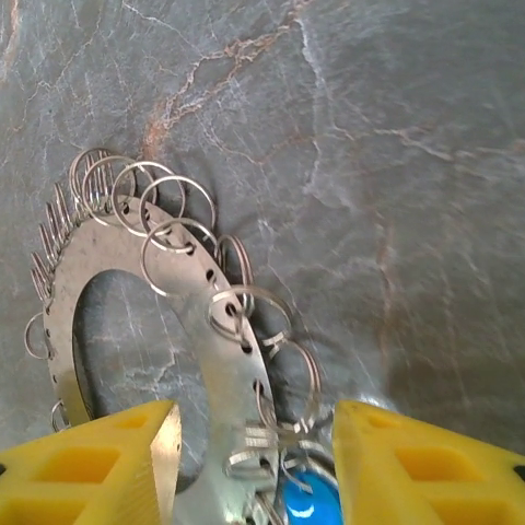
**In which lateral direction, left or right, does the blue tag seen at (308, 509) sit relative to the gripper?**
Looks like right.

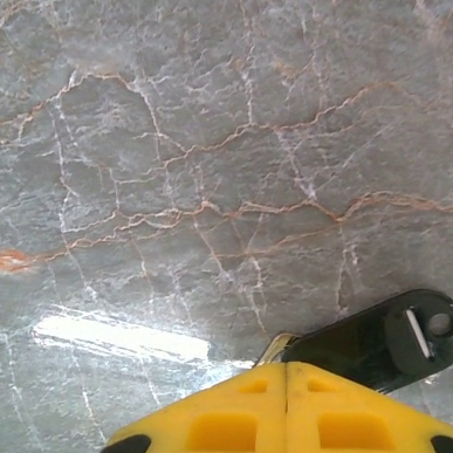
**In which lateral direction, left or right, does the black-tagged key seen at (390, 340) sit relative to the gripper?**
Looks like right.

